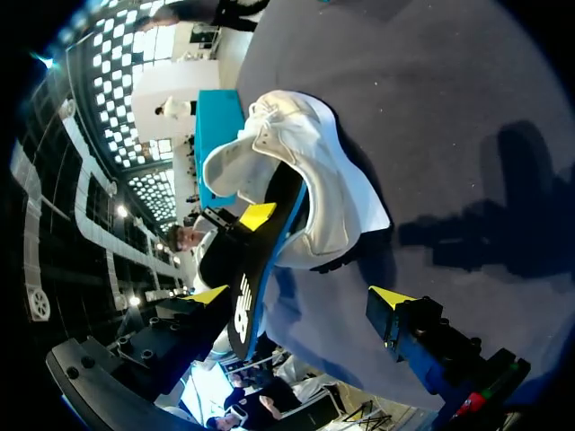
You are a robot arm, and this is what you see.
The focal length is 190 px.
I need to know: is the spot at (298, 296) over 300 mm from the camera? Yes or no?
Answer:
Yes
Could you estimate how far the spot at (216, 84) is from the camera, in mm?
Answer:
3933 mm
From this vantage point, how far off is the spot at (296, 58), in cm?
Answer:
24.2 cm
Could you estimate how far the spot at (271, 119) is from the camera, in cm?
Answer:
19.9 cm
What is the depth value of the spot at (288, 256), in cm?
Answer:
15.4 cm
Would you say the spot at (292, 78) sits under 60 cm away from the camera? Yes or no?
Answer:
Yes
